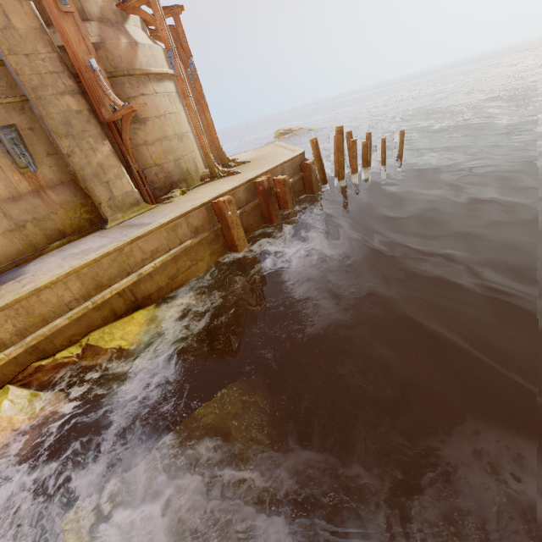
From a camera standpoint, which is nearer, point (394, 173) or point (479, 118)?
point (394, 173)

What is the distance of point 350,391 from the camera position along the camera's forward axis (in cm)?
417

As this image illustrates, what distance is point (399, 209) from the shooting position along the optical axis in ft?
30.7

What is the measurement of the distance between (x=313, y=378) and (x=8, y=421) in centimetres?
459

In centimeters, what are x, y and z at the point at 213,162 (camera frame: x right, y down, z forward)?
(-195, -371, 924)

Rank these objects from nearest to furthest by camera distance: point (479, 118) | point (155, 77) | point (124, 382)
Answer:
point (124, 382) < point (155, 77) < point (479, 118)

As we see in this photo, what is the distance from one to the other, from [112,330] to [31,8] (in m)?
7.14

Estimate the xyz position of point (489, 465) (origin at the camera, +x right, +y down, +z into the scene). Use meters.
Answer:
(2.44, 2.17, 3.02)

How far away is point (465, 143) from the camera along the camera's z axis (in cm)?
1433

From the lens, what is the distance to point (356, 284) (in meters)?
6.42

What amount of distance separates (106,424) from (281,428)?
11.0 ft

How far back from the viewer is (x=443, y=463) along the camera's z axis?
3.14 m

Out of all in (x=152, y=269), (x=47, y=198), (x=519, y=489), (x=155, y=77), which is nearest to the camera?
(x=519, y=489)

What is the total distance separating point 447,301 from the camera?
5.23 m

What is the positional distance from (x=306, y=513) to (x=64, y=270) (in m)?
5.13

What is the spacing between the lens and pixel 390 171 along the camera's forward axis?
44.0 feet

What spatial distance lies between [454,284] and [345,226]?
4299mm

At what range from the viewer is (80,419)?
4.63 meters

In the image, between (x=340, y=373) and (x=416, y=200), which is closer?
(x=340, y=373)

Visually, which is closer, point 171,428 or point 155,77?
point 171,428

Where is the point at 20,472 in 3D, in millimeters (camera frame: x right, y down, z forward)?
(-3659, 2941, 3963)

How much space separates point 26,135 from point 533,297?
10930 mm

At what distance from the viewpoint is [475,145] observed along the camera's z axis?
1360cm
